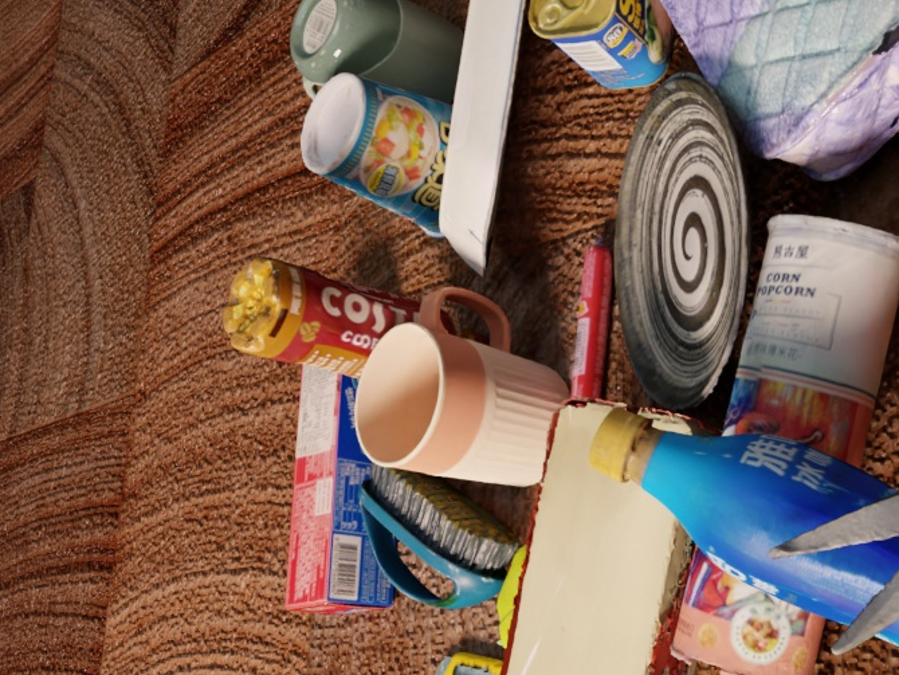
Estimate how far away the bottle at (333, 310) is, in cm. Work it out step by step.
Edge pixels: (239, 270), (414, 318)
Physical span ≈ 11.3 cm
Apparent span = √((414 - 239)² + (318 - 270)²) = 181 px
Focal length ≈ 1230 px
Depth = focal length × physical span / apparent span = 1230 × 11.3 / 181 = 76.8 cm
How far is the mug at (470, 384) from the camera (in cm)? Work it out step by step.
Edge pixels: (356, 390), (568, 388)
Physical span ≈ 12.8 cm
Apparent span = √((568 - 356)² + (390 - 388)²) = 212 px
Depth = focal length × physical span / apparent span = 1230 × 12.8 / 212 = 74.3 cm
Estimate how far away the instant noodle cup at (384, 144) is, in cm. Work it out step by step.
Edge pixels: (302, 126), (444, 169)
Physical span ≈ 10.3 cm
Apparent span = √((444 - 302)² + (169 - 126)²) = 148 px
Depth = focal length × physical span / apparent span = 1230 × 10.3 / 148 = 85.6 cm
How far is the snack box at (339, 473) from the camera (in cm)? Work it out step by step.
Edge pixels: (350, 377), (339, 613)
Physical span ≈ 16.4 cm
Apparent span = √((350 - 339)² + (613 - 377)²) = 236 px
Depth = focal length × physical span / apparent span = 1230 × 16.4 / 236 = 85.5 cm
